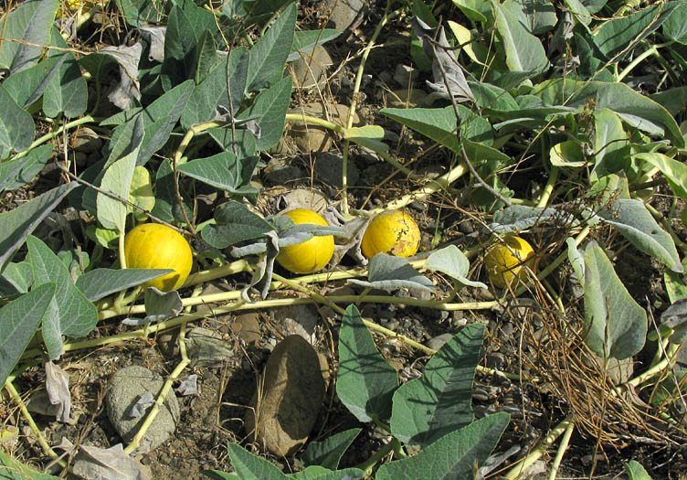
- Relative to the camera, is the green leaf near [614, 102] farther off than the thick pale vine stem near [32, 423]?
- yes
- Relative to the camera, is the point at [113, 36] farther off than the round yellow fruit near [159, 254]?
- yes
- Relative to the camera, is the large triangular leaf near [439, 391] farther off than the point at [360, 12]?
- no
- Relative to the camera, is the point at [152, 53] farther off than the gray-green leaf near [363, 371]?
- yes
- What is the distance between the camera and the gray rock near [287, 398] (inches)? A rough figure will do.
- The gray rock near [287, 398] sits about 44 inches away.
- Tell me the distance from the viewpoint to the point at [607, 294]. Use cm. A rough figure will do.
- Approximately 116 centimetres.
